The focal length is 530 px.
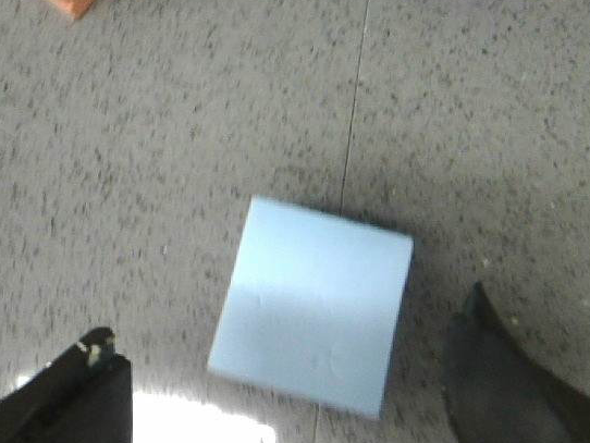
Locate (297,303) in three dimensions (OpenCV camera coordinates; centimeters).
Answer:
(0.1, 2.8, 18.6)

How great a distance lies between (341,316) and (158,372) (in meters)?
0.100

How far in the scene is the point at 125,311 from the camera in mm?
243

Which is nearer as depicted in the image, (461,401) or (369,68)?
(461,401)

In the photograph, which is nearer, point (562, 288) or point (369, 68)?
point (562, 288)

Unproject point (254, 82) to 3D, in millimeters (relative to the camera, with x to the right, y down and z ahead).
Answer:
(-20, -69, 265)

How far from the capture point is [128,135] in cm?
25.9

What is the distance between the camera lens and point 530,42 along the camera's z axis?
26.9 centimetres

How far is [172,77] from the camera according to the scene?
10.44 inches

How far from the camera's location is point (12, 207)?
0.251 meters

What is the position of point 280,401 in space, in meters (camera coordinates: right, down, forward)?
(-0.007, 0.079, 0.237)

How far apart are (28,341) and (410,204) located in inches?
7.30

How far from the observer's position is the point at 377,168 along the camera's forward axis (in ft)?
0.843

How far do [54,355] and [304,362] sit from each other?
125mm

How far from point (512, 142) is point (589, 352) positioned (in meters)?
0.099

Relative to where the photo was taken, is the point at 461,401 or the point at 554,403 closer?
the point at 554,403

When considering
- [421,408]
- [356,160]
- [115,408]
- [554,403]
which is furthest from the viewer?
[356,160]

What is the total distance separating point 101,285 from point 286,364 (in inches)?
4.25

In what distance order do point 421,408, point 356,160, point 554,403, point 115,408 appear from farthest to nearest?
point 356,160
point 421,408
point 115,408
point 554,403

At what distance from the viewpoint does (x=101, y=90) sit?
264mm

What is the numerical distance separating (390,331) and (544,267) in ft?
0.339

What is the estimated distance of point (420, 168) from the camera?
25.7cm

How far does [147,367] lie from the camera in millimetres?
239
